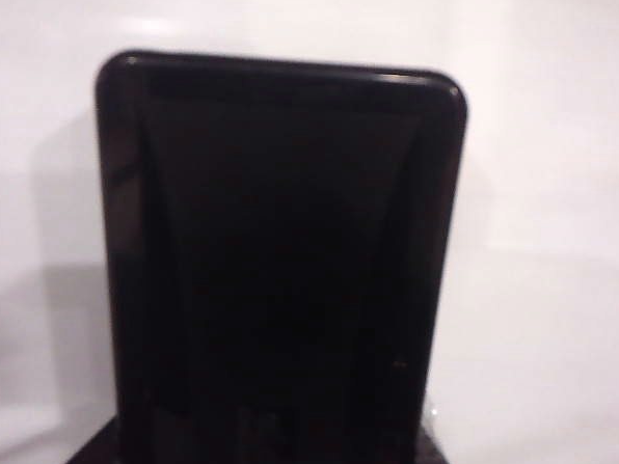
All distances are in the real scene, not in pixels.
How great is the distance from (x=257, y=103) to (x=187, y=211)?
18 mm

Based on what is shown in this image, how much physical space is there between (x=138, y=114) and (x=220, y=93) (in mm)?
12

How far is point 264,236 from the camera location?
70mm

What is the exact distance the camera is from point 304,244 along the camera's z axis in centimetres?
7.1

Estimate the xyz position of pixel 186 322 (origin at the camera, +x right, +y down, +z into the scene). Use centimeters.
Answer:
(-1.9, 1.4, 7.3)

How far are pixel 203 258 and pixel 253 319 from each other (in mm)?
12

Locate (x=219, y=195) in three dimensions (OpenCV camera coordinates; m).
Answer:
(-0.013, -0.005, 0.069)

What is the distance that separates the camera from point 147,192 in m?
0.068

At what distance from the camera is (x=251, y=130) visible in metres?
0.066

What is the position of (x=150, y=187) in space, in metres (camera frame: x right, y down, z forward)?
(-0.023, -0.006, 0.068)

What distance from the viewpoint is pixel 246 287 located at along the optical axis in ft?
0.233

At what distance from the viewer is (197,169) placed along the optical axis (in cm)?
6.8

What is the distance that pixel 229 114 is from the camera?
65 millimetres

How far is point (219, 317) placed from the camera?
7.2cm

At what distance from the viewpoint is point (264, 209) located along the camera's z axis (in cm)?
6.9
